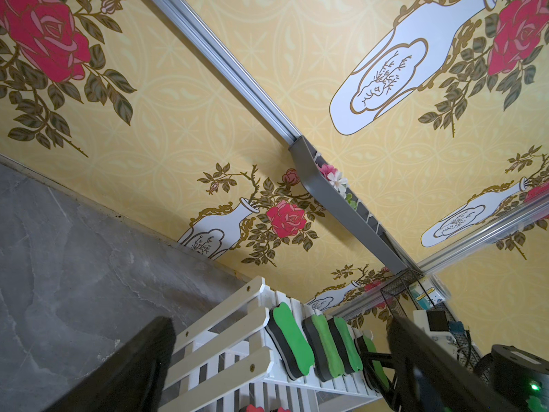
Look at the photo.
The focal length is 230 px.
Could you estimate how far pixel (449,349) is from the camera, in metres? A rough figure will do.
About 0.32 metres
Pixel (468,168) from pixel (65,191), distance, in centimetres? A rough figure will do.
About 96 centimetres
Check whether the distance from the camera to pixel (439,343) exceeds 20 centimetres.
Yes
